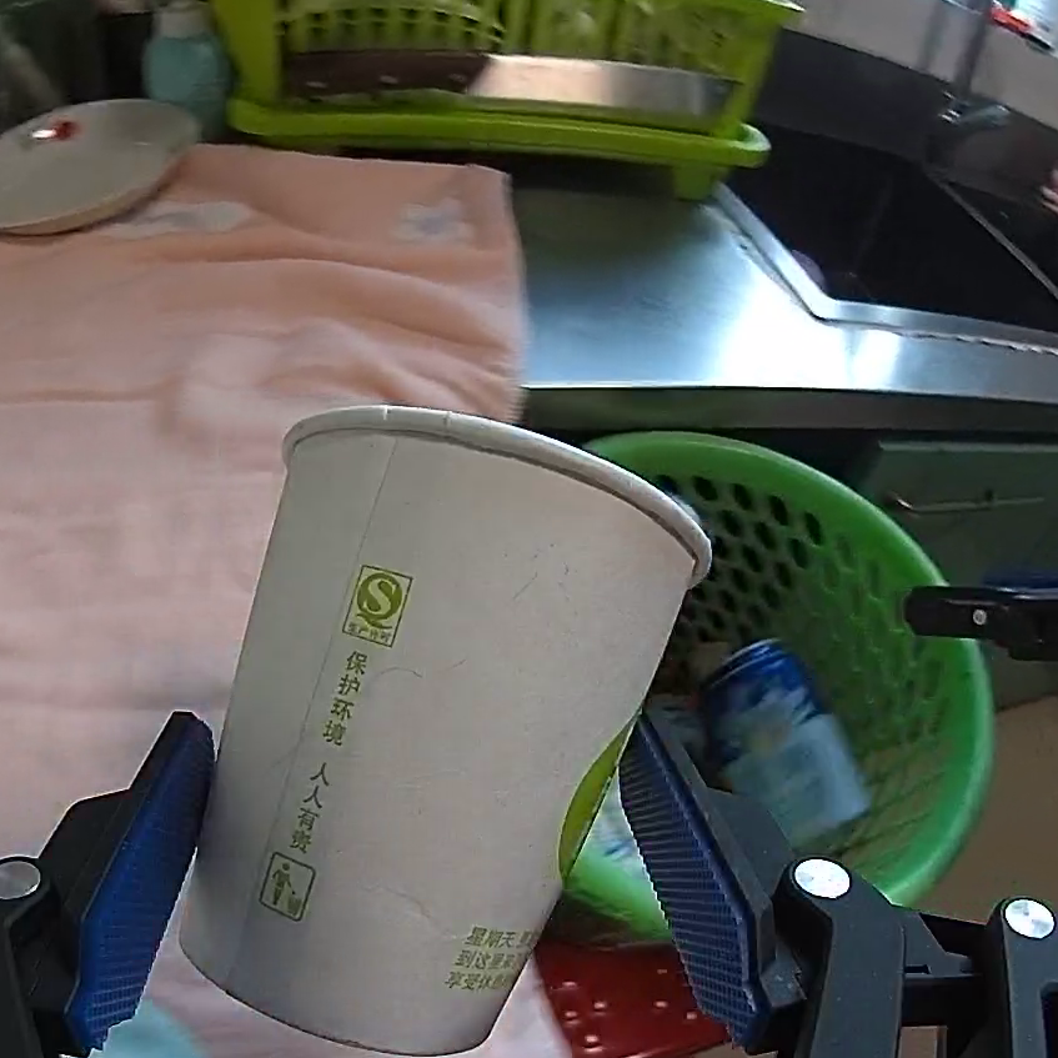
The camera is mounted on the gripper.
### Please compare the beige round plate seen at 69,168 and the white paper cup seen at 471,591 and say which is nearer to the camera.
the white paper cup

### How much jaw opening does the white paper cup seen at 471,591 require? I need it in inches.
2.1 in

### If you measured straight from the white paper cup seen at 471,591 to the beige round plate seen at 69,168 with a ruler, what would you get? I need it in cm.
53.9 cm

